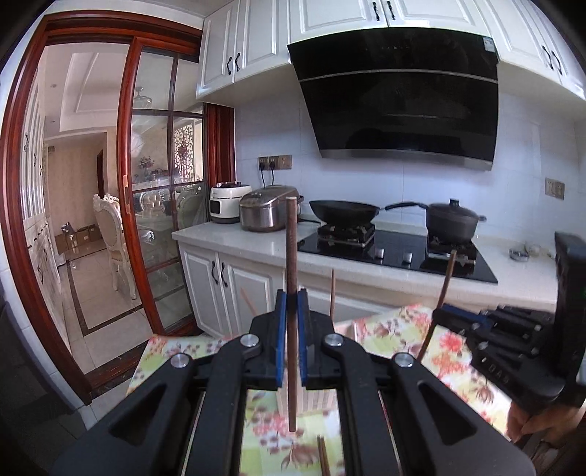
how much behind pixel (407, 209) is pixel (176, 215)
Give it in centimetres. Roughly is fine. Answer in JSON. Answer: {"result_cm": 32}
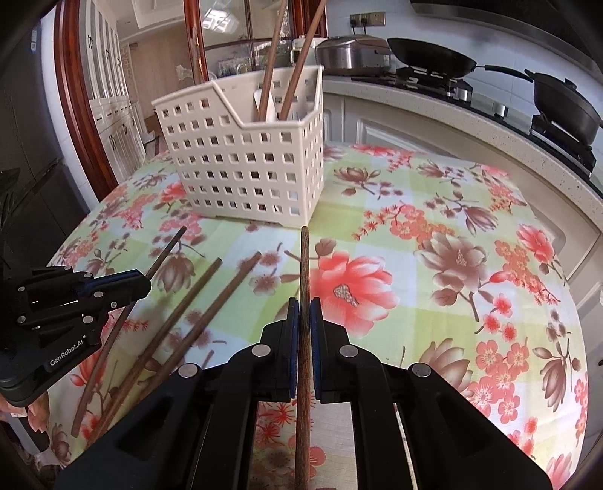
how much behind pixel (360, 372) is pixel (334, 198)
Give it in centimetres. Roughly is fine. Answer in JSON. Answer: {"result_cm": 20}
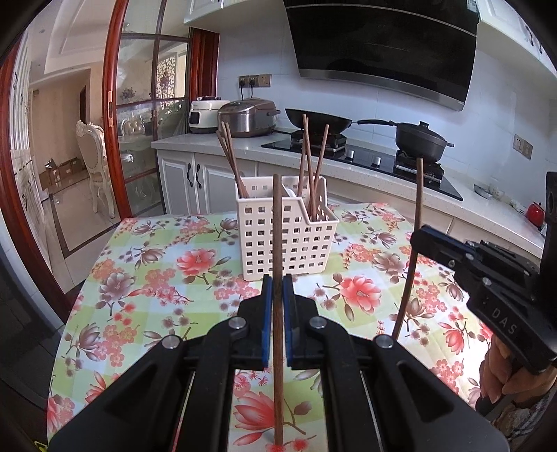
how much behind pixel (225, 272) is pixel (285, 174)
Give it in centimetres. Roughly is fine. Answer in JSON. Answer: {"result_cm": 41}
